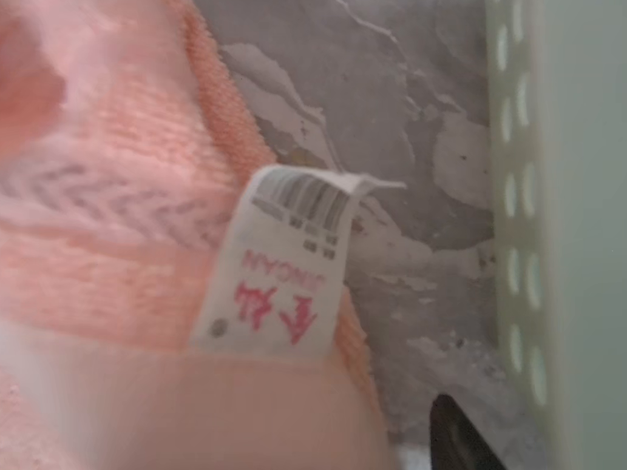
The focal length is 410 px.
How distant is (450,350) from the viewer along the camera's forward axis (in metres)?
0.111

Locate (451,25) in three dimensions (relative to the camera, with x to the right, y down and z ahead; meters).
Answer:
(0.038, -0.055, 0.107)

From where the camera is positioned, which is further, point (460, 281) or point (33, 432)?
point (33, 432)

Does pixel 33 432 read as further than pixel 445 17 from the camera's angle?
Yes

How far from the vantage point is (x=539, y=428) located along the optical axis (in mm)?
108

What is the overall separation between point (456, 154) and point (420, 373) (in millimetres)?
56

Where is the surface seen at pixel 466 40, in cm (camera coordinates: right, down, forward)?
(4.2, -5.1, 10.6)

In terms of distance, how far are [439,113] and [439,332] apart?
0.056 metres

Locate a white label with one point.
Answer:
[272, 270]

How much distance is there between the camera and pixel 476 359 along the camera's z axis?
11.0 centimetres

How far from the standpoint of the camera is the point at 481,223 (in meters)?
0.108

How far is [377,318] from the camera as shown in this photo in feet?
0.375

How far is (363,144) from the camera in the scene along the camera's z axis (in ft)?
0.371

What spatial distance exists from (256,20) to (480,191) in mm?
80

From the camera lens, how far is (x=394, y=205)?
0.112 meters

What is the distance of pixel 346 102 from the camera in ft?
0.372

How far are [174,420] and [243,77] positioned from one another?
0.088m
